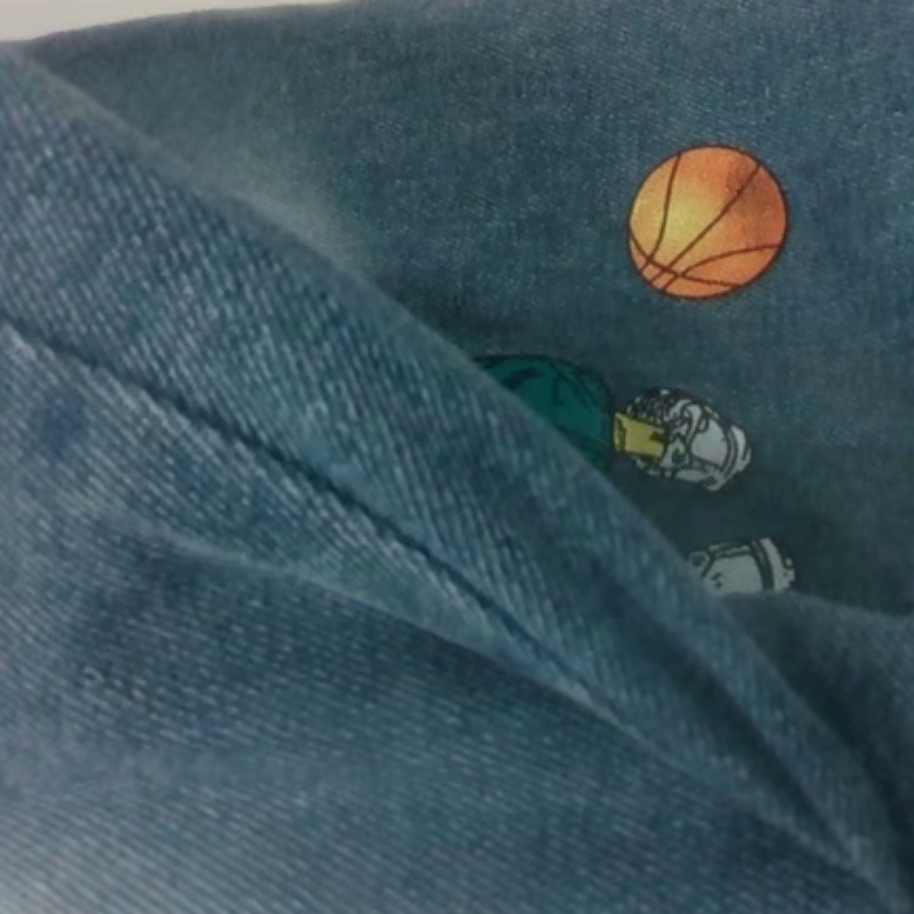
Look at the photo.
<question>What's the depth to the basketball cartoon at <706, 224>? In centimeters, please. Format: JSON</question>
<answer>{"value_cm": 25.3}</answer>
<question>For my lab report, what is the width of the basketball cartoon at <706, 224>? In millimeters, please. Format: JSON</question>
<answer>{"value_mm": 31}</answer>
